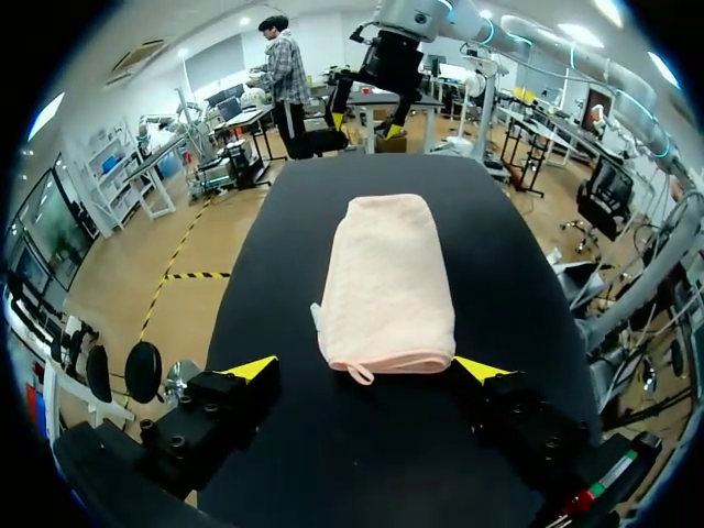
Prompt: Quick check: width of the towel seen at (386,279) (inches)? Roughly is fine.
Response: Something like 8in.

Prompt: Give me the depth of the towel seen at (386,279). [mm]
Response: 342mm, roughly.

